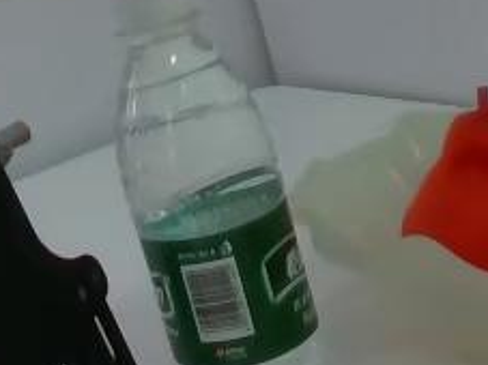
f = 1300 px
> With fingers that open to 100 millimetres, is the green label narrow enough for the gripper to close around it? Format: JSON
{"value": true}
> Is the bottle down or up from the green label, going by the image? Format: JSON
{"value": "up"}
